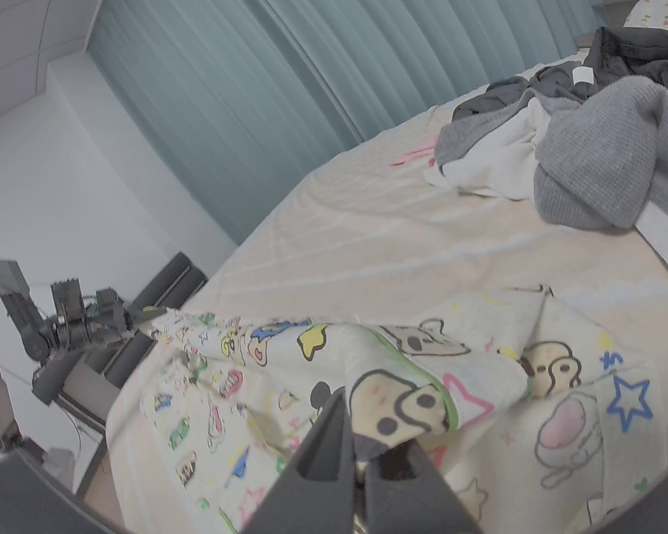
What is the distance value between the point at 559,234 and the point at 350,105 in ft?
4.57

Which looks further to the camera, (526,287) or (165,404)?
(165,404)

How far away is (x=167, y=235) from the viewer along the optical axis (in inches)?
76.13

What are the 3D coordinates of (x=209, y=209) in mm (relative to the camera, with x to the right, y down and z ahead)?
(-1185, -537, 2160)

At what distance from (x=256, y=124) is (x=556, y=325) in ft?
5.94

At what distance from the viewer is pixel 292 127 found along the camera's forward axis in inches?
55.88

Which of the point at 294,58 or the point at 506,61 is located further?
the point at 294,58

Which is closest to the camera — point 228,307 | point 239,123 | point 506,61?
point 228,307

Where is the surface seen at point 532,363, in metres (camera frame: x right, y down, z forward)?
(0.105, 0.053, 0.101)

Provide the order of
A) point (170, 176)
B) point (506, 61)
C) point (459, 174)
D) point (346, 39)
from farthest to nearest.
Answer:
point (170, 176) > point (346, 39) > point (506, 61) > point (459, 174)

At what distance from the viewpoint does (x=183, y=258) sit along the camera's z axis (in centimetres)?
197.8

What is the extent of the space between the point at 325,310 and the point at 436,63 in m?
1.34

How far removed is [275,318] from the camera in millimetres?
341

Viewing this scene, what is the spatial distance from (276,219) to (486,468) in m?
0.88

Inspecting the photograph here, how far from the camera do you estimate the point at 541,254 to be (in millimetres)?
149

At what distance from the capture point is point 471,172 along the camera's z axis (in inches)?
9.62

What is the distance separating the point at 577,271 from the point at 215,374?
15.76 inches

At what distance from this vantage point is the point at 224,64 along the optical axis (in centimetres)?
120.7

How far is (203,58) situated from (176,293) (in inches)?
69.56

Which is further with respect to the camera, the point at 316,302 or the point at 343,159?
the point at 343,159

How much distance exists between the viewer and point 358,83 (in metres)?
1.11

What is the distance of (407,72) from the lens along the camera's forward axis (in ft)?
3.28

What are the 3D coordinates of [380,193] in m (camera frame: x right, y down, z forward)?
(0.089, -0.140, 0.451)
